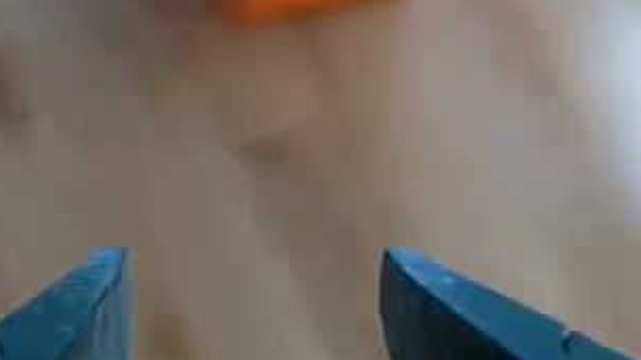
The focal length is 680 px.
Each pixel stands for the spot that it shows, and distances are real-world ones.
The distance from the point at (x=260, y=172) to the point at (x=7, y=40) is 4.2 in.
The distance from the point at (x=139, y=153) to the point at (x=137, y=124) is 0.4 in.
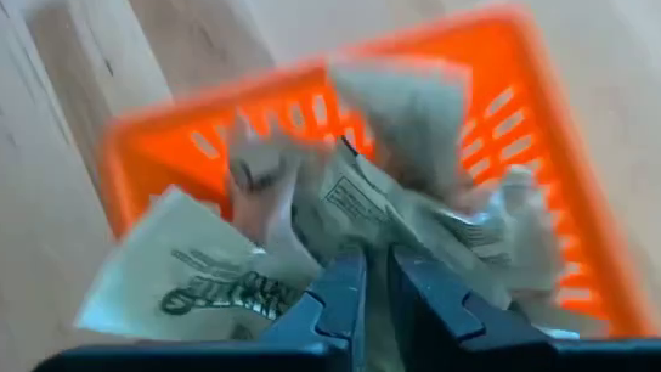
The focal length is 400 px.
The distance from the point at (x=28, y=145) to the point at (x=27, y=224) is 1.3 in.
The distance from the point at (x=611, y=33) to the point at (x=578, y=113) is 1.5 in.
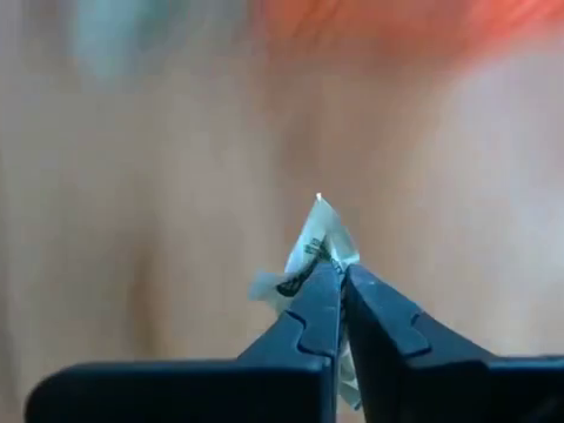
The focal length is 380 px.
The distance from the point at (x=179, y=323) to the point at (x=415, y=268) is 3.7 in.
The distance from the point at (x=323, y=336) to the point at (x=55, y=361) is 4.3 in.
